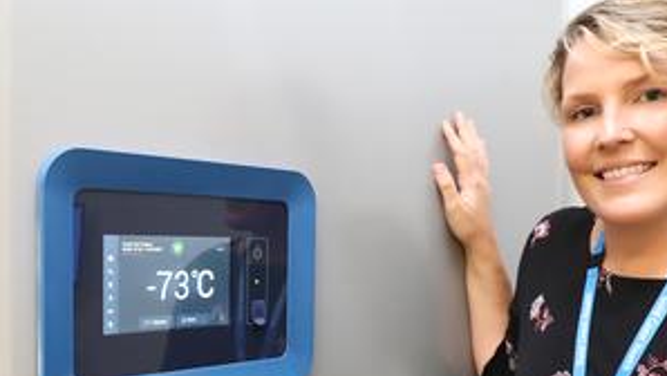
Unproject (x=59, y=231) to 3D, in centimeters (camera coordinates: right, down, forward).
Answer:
(-22, 4, 54)

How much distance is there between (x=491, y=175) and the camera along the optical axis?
1125mm

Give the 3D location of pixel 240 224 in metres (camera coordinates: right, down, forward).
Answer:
(-0.10, 0.04, 0.71)

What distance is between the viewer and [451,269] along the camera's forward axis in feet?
3.47

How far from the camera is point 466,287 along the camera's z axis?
1.10 metres

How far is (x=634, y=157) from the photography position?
843 millimetres

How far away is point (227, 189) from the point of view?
68 cm

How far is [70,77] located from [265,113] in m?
0.23

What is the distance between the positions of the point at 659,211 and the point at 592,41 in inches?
8.2

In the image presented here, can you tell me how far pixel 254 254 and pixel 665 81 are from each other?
49 cm

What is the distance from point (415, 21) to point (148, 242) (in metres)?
0.50

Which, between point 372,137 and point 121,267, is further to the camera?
point 372,137

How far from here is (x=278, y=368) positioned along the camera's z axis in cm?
73

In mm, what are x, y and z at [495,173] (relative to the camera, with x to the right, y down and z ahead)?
(243, -21, 1141)

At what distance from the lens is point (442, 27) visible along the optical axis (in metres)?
1.00

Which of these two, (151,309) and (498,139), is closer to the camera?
(151,309)

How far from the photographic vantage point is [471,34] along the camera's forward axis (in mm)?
1063

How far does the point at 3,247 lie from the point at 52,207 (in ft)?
0.16

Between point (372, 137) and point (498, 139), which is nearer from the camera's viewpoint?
point (372, 137)

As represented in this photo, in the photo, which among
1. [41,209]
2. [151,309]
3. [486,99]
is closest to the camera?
[41,209]

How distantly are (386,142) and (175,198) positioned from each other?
345 mm

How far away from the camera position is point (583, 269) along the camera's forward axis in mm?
961

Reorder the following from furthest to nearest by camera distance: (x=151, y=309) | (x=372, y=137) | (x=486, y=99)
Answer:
(x=486, y=99)
(x=372, y=137)
(x=151, y=309)
